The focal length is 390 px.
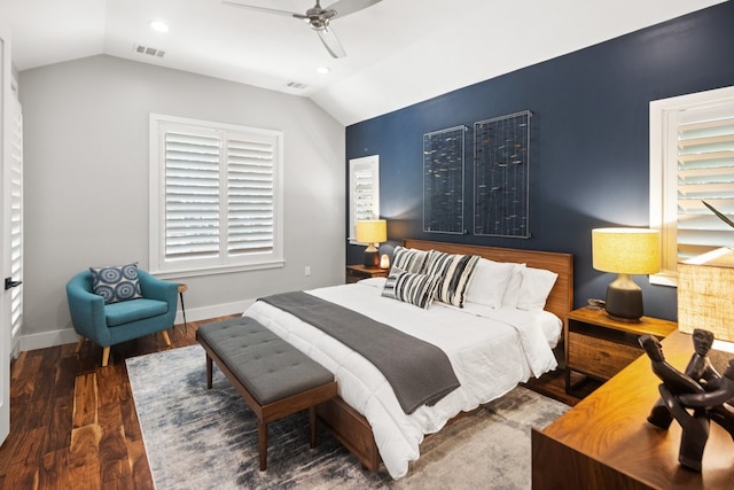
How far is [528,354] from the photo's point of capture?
2.78 meters

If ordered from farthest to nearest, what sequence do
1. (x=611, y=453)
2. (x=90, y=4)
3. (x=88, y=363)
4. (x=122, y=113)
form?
(x=122, y=113) → (x=88, y=363) → (x=90, y=4) → (x=611, y=453)

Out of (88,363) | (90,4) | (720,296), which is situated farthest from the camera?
(88,363)

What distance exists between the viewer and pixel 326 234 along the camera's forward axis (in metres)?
5.99

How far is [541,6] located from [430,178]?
80.2 inches

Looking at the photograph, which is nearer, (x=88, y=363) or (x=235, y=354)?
(x=235, y=354)

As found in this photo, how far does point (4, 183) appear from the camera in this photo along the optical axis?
7.27 ft

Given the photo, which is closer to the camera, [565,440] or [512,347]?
[565,440]

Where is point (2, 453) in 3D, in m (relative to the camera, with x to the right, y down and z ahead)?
(-2.10, 1.21, 2.24)

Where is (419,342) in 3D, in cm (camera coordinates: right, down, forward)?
(33, 61, 243)

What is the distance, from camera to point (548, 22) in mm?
3100

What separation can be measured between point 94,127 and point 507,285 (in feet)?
14.7

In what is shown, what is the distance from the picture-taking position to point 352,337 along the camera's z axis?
2.52 m

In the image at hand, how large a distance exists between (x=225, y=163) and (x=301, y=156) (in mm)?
1131

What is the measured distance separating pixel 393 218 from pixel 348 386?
3286 mm

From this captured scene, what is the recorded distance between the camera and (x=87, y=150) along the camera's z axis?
13.5ft

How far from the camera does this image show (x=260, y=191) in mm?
5270

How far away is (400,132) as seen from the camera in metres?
5.04

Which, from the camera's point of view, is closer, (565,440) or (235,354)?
(565,440)

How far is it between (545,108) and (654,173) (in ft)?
3.58

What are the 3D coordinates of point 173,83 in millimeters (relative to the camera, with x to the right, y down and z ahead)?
(-2284, -1911, 4578)

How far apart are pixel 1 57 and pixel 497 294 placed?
369 cm

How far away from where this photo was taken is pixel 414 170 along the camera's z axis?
192 inches
